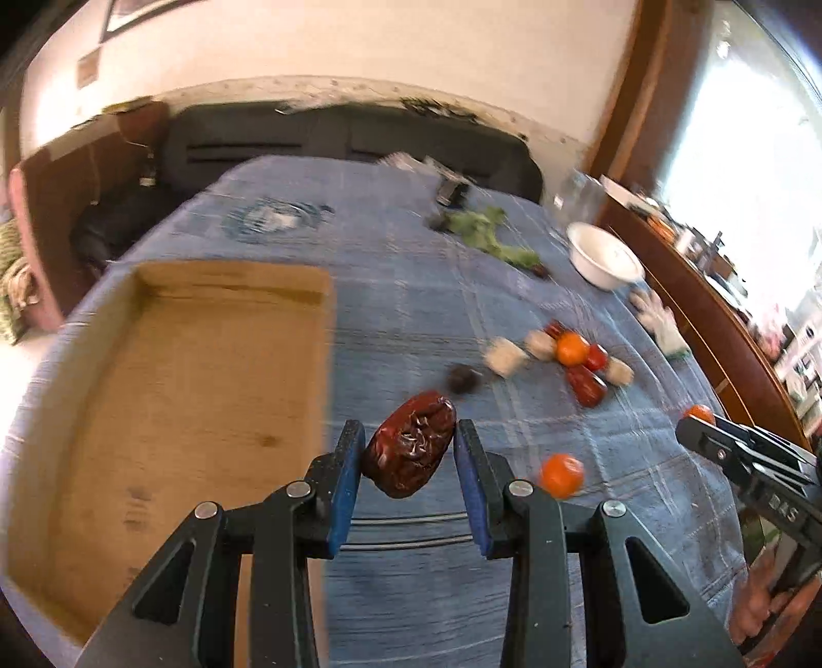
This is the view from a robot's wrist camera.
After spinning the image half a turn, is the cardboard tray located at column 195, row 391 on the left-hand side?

no

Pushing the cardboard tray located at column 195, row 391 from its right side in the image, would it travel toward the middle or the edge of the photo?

the edge

